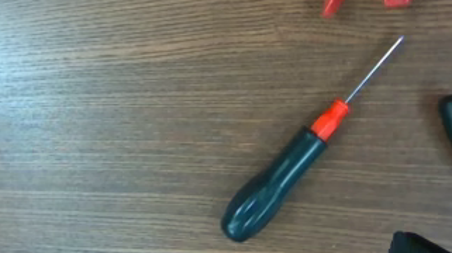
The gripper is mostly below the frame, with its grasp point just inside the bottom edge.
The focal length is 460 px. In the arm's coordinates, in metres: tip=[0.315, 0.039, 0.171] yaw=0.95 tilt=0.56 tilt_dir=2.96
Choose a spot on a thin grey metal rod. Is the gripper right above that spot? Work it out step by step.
Thin grey metal rod: pixel (400, 38)
Going straight down, the gripper lands at: (242, 164)
Gap right in the image: about 0.087 m
Gap up in the image: about 0.072 m
Image right, in the arm's axes = (cos(yaw), sin(yaw)) = (cos(0.95), sin(0.95)) = (0.582, 0.813)
Image up, in the arm's axes = (-sin(yaw), cos(yaw)) = (-0.813, 0.582)
Move = gap right * image right + gap up * image up = 0.087 * (0.582, 0.813) + 0.072 * (-0.813, 0.582) = (-0.008, 0.113) m
New position = tip + move = (0.315, 0.039) + (-0.008, 0.113) = (0.307, 0.152) m
Distance to move = sqrt((-0.008)^2 + 0.113^2) = 0.113 m
Lined up (within 0.02 m)? 0.113 >= 0.02, so no
